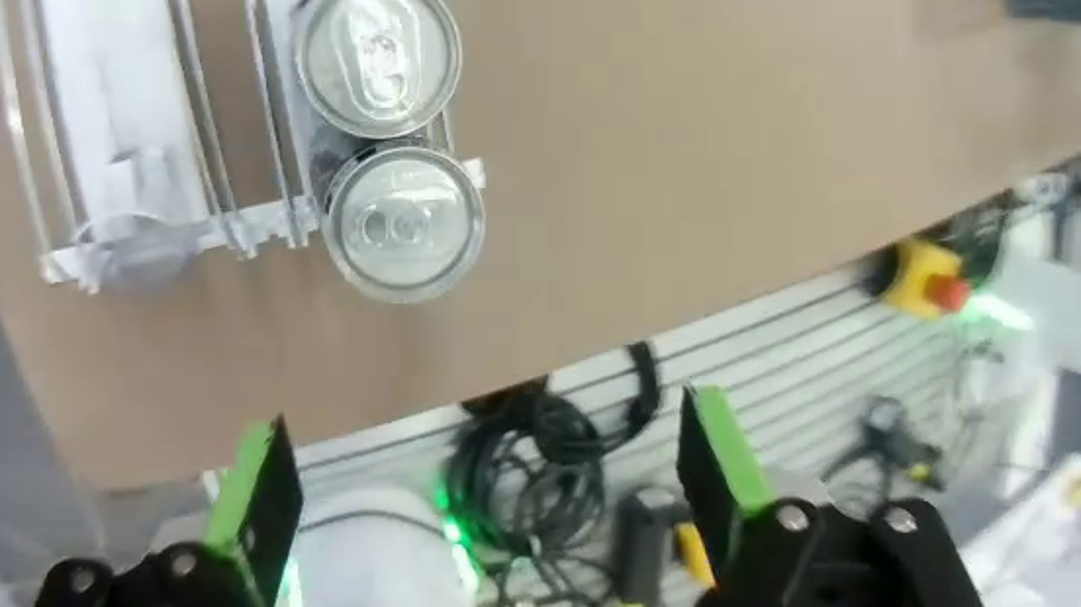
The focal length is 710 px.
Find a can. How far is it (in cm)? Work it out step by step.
Location: (378, 49)
Edge pixels: (296, 55), (461, 55)
Size in pixels = 461 − 296 = 165 px
Physical size ≈ 5.4 cm
Distance = focal length × physical size / size in pixels = 710 × 5.4 / 165 = 23.2 cm
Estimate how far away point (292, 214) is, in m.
0.37
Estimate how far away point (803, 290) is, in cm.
65.4
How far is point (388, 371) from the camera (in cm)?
40.8
